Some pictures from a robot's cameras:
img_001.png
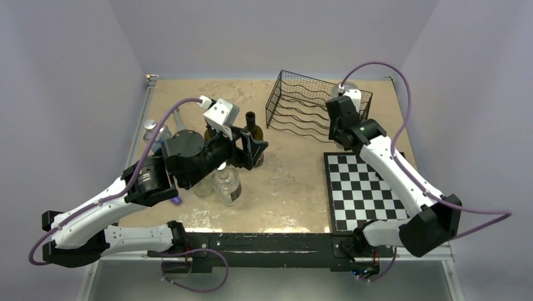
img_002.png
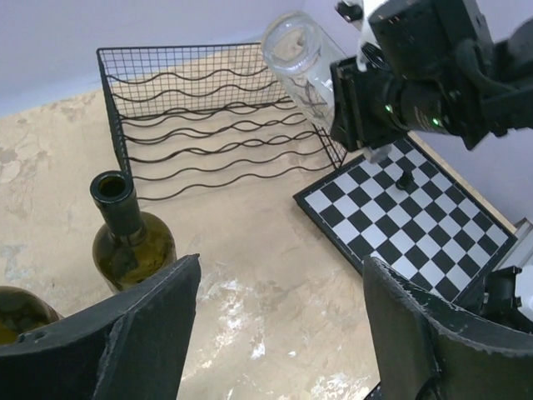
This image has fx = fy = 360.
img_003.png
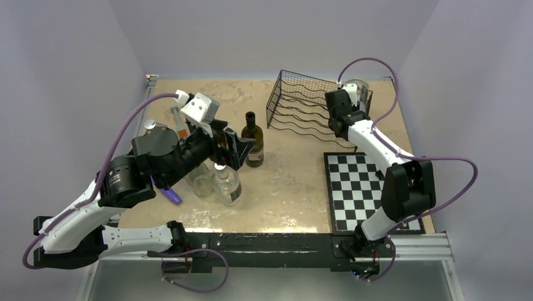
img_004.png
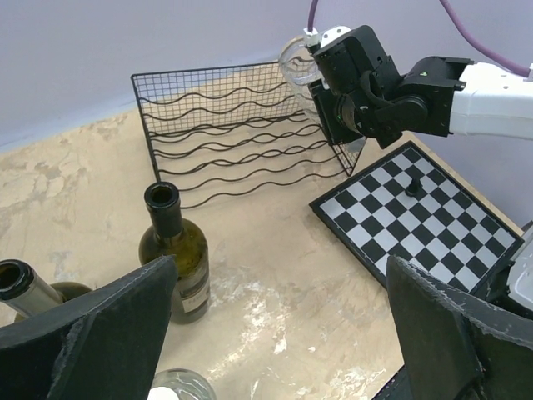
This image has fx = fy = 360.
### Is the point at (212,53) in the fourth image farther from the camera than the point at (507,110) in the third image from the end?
Yes

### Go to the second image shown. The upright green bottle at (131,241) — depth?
12.8 inches

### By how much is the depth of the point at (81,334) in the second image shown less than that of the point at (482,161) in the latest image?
26.5 inches

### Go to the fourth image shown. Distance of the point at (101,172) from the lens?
26.8 inches

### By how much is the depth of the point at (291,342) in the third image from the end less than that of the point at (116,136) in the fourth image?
8.7 inches

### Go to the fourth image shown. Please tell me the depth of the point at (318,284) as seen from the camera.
23.6 inches

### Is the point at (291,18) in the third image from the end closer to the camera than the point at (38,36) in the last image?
Yes

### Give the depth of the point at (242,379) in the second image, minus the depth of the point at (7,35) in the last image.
-4.6 inches

